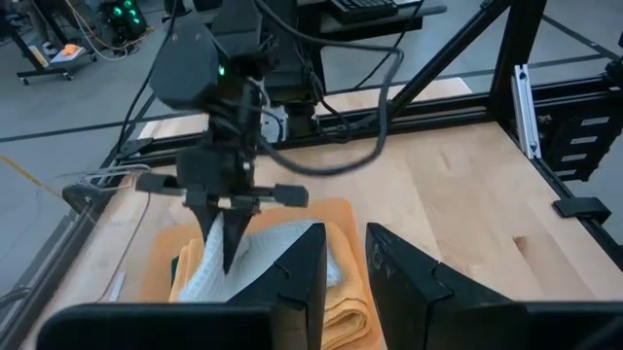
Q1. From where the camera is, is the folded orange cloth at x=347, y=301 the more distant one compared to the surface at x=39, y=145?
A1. No.

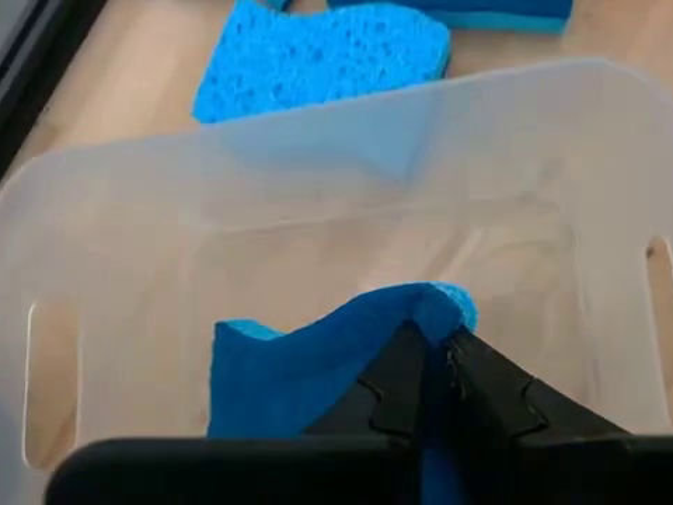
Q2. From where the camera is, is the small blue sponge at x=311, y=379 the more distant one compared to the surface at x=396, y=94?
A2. No.

